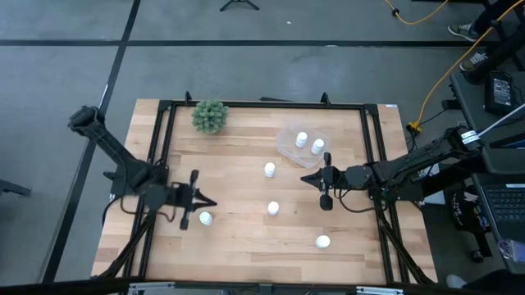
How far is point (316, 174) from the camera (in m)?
0.873
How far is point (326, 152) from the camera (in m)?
0.877
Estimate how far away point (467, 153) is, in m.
0.705
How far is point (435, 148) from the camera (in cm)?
72.2
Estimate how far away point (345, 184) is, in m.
0.825
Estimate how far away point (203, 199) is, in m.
0.805
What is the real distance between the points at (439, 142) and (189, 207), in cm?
73.3
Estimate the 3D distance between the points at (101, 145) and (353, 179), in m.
0.721
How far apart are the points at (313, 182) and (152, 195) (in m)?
0.493
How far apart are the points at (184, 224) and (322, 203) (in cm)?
42.1
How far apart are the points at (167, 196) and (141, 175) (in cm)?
9.4
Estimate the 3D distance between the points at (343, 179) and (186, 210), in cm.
49.5
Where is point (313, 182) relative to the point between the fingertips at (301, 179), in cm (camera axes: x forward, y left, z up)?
-3.2, -3.6, -0.7
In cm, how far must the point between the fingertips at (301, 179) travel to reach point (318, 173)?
6.7
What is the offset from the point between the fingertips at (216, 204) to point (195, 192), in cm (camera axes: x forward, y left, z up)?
-2.6, 6.1, 4.1
